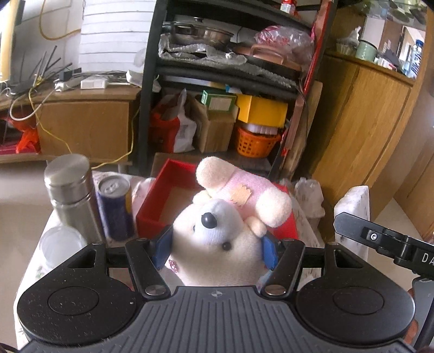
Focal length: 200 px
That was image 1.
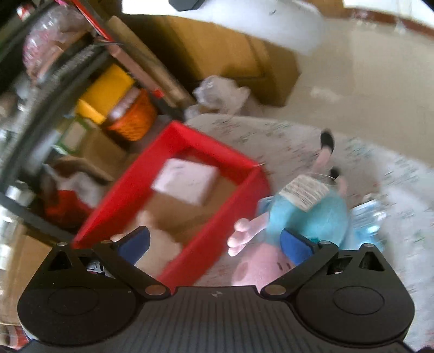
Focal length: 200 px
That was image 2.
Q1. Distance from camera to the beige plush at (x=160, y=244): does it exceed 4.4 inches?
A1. yes

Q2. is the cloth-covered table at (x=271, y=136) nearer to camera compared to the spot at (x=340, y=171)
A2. no

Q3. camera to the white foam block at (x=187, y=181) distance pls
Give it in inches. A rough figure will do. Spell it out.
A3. eleven inches

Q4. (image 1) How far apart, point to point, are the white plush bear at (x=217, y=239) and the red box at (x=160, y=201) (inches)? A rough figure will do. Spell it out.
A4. twelve inches

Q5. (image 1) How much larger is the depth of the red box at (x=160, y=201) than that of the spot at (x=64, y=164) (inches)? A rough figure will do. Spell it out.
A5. eight inches

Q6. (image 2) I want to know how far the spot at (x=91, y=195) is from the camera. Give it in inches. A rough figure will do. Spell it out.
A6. twenty-four inches

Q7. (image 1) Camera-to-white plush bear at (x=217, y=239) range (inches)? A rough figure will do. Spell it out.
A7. four inches

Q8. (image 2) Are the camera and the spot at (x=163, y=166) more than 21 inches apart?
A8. no

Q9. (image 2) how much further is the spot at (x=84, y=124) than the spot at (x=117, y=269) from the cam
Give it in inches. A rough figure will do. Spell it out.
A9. twenty inches

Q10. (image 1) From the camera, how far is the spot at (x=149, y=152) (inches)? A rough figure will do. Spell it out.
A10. thirty inches

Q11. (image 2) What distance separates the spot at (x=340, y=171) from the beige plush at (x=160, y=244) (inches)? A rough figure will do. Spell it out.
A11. nine inches

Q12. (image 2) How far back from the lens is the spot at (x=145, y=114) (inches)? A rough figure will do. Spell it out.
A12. twenty-eight inches

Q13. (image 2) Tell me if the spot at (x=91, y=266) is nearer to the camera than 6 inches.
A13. yes

